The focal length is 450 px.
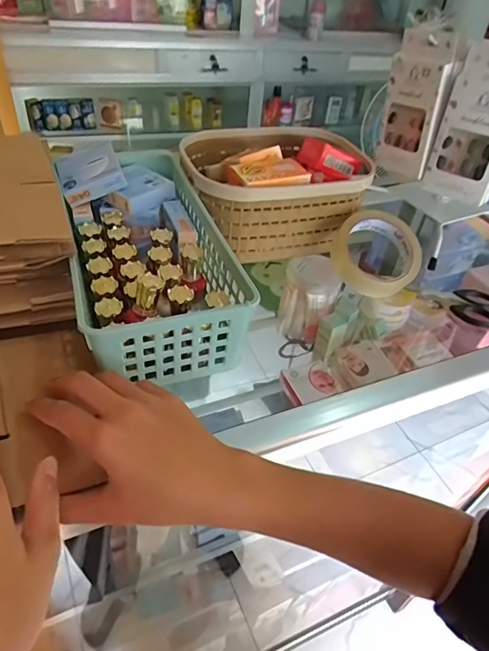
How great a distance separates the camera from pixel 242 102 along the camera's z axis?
1.82 m

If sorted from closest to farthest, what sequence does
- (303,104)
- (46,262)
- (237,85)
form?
(46,262)
(237,85)
(303,104)

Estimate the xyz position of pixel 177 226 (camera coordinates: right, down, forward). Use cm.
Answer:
(-6.8, -10.0, 45.9)

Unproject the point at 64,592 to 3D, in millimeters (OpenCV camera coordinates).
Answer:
(-453, 672, 1142)

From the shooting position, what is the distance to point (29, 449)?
0.31 metres

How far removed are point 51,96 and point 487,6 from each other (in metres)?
1.81

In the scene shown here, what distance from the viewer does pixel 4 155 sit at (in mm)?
429

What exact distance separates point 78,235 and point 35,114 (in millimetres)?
1438

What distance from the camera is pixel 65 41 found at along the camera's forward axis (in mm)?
1530

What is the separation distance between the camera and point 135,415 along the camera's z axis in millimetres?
287

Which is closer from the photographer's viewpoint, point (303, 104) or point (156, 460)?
point (156, 460)

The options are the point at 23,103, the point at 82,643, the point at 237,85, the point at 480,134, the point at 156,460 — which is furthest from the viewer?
the point at 237,85

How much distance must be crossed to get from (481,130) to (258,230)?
25.4cm

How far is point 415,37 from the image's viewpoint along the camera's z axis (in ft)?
1.58

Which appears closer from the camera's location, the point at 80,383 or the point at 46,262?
the point at 80,383

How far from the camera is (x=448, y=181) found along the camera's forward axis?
50.3cm

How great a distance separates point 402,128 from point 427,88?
2.04 inches

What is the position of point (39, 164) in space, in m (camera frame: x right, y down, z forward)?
(-0.192, -0.150, 0.425)

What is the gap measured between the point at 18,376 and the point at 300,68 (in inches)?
70.89

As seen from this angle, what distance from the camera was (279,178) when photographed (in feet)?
1.53

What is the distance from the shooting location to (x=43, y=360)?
14.23 inches

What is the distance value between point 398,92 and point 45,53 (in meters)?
1.49

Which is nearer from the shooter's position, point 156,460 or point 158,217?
point 156,460
